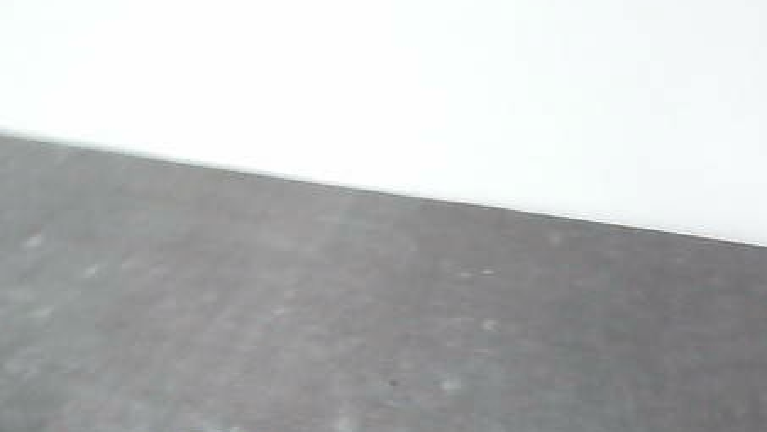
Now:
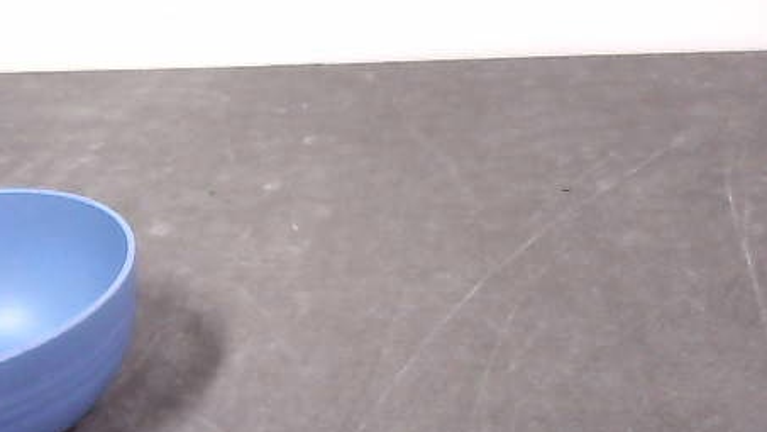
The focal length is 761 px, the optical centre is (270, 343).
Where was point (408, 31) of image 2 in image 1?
[602, 193]
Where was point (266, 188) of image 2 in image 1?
[445, 388]
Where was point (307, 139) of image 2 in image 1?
[487, 323]
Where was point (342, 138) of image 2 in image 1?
[522, 329]
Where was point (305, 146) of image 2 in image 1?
[485, 334]
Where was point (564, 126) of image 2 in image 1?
[747, 358]
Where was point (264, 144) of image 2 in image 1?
[446, 323]
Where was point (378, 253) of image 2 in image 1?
out of view
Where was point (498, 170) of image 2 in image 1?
[674, 411]
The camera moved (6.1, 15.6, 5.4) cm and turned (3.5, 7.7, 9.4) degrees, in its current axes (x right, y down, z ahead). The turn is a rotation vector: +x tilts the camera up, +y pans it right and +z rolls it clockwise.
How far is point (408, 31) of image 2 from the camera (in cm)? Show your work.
In image 1: (602, 193)
Lens distortion: small
With the camera's turn undone = (602, 193) rotated by (-3.5, -7.7, -9.4) degrees = (461, 205)
Shift in y = 205 − 31 = 174 px
Pixels from centre = 205 − 343 = -138 px
Depth = (focal length × move down − pixels from centre × move ahead) ÷ shift = (761 × 15.6 − (-138) × 5.4) ÷ 174 = (11871.6 − (-745.2)) ÷ 174 = 12616.8 ÷ 174 = 72.5 cm
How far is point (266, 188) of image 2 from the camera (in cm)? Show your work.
In image 1: (445, 388)
Lens distortion: small
With the camera's turn undone = (445, 388) rotated by (-3.5, -7.7, -9.4) degrees = (350, 413)
Shift in y = 413 − 188 = 225 px
Pixels from centre = 413 − 343 = 70 px
Depth = (focal length × move down − pixels from centre × move ahead) ÷ shift = (761 × 15.6 − 70 × 5.4) ÷ 225 = (11871.6 − 378) ÷ 225 = 11493.6 ÷ 225 = 51.1 cm
